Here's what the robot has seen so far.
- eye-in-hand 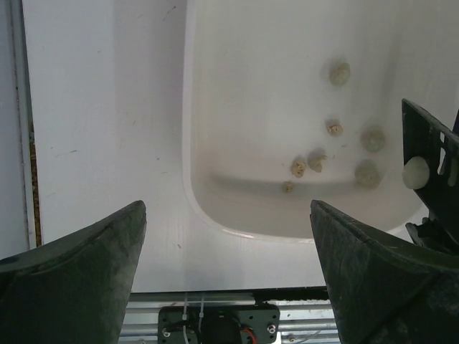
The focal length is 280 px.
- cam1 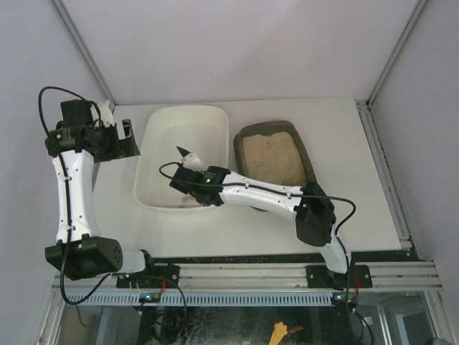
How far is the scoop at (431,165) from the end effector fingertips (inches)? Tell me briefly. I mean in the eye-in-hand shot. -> Distance is 6.8 in.
